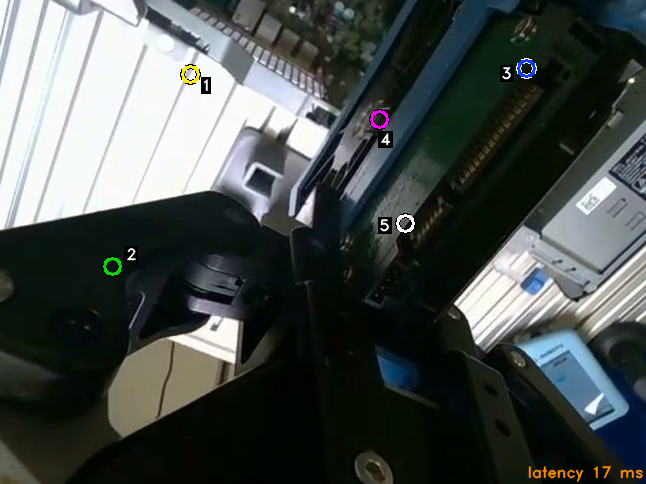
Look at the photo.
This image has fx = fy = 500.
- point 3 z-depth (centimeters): 10
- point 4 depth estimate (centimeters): 15
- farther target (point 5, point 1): point 1
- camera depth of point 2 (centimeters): 8
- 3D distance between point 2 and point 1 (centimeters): 42
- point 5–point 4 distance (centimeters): 5
